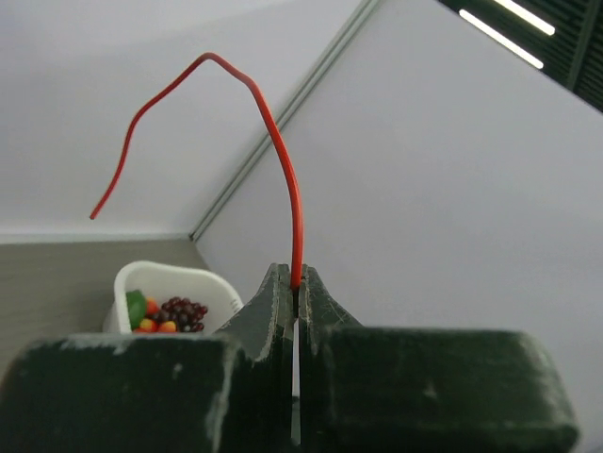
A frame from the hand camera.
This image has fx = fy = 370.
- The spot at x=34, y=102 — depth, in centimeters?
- 62.0 cm
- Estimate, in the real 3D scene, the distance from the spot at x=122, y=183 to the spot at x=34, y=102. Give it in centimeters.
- 27.8 cm
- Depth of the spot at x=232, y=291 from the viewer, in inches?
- 34.5 in
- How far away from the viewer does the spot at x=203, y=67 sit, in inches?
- 30.6 in
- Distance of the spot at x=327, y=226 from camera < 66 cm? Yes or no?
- No
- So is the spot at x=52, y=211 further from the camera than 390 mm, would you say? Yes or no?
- Yes
